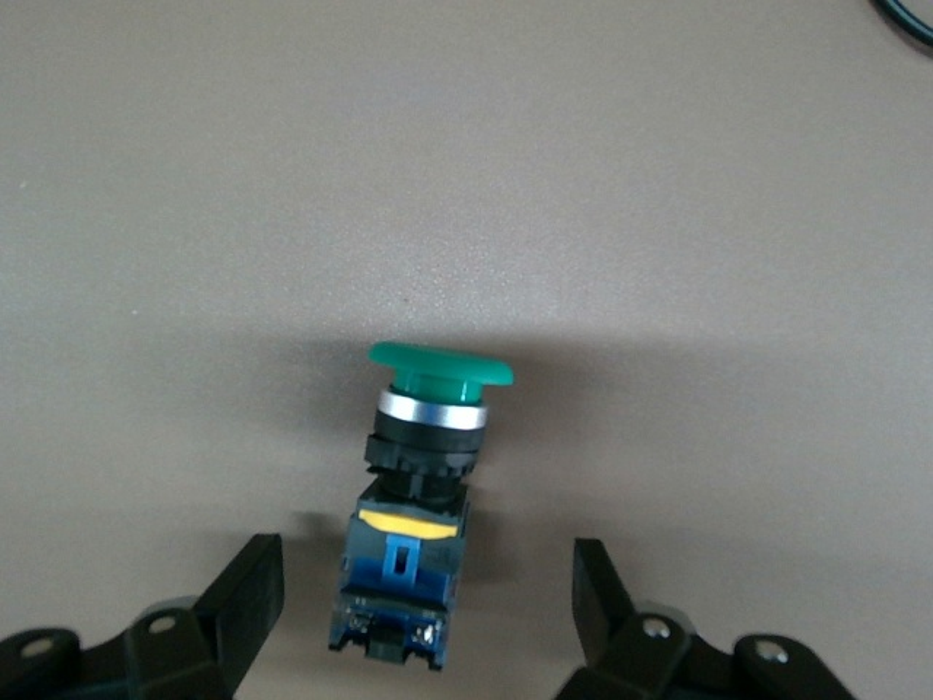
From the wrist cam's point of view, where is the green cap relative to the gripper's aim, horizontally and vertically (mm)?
2mm right, 57mm up
